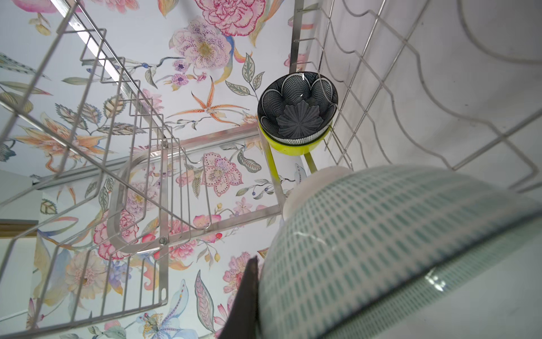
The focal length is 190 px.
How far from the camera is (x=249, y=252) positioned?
25.14 inches

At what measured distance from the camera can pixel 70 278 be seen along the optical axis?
0.604 meters

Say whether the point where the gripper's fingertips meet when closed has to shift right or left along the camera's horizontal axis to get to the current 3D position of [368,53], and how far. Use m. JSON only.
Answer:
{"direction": "right", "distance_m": 0.096}

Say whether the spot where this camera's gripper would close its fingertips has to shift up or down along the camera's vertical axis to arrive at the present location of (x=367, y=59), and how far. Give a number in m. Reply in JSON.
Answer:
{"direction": "up", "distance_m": 0.138}

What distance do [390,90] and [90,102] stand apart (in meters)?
0.612

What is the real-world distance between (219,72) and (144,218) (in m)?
0.536

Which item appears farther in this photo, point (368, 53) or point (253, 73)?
point (253, 73)

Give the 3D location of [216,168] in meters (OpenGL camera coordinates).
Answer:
(-0.180, -0.027, -0.723)

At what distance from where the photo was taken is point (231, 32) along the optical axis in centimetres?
39.6

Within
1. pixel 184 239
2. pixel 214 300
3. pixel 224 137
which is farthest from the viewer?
pixel 214 300

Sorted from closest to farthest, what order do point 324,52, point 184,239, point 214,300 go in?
point 324,52 < point 184,239 < point 214,300

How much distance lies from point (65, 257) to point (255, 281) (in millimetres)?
886

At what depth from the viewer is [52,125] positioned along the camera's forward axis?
0.490 meters

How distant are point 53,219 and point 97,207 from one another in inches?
5.43

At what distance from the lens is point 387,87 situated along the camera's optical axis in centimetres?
16.0

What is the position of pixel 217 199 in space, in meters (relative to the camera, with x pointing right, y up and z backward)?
(-0.170, -0.133, -0.688)

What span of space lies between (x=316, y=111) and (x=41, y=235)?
95.8 centimetres

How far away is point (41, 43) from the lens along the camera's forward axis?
12.87 inches

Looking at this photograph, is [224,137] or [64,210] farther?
[64,210]

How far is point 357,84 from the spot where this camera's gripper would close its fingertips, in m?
0.189

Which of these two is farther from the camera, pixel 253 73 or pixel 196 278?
pixel 196 278

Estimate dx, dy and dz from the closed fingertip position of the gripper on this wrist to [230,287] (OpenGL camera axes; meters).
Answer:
(-0.106, -0.329, -0.512)

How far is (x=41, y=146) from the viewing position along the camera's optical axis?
545 mm

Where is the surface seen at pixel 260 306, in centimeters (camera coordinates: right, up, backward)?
(-0.1, -4.6, -6.4)

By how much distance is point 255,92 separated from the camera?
57.6 cm

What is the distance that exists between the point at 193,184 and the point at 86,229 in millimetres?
372

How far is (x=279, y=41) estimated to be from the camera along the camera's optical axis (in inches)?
17.33
